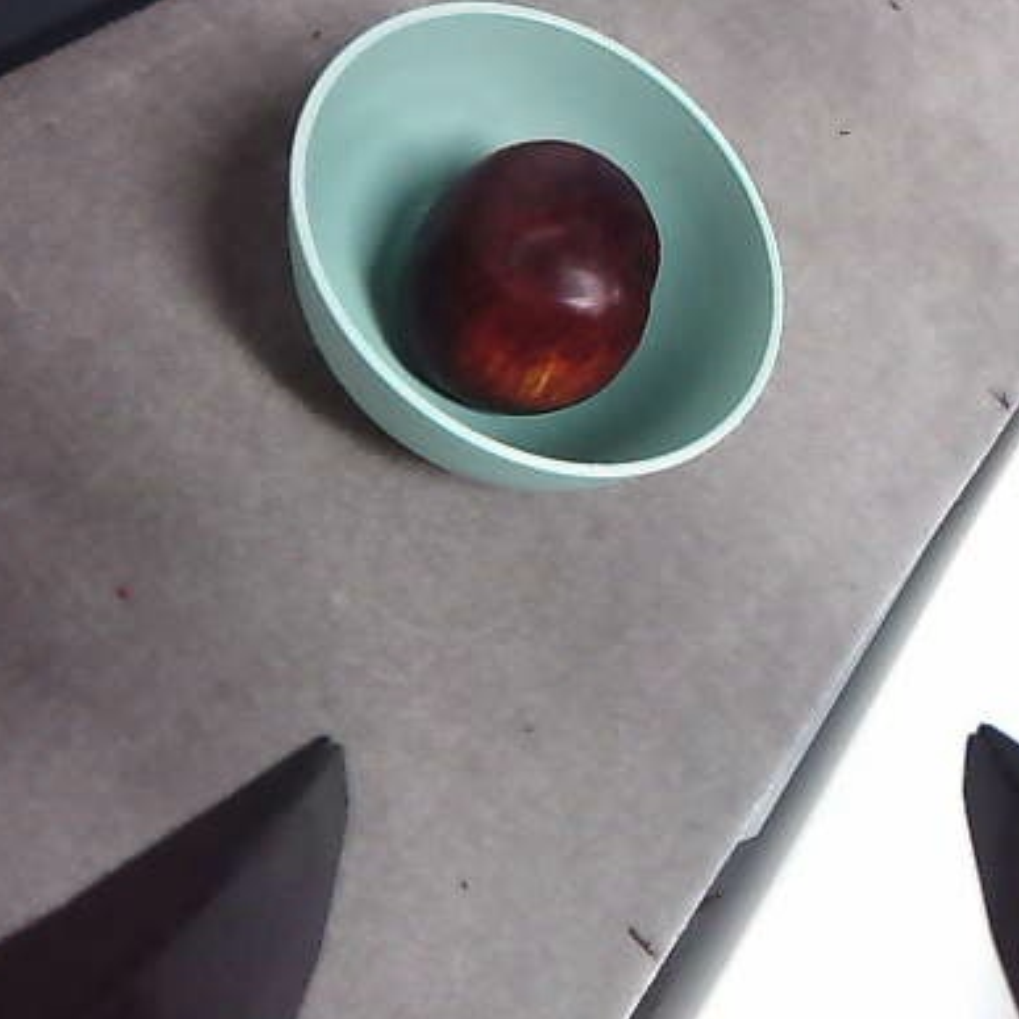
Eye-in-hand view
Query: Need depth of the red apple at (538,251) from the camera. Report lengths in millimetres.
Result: 264mm.
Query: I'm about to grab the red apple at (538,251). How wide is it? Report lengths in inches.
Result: 2.1in.
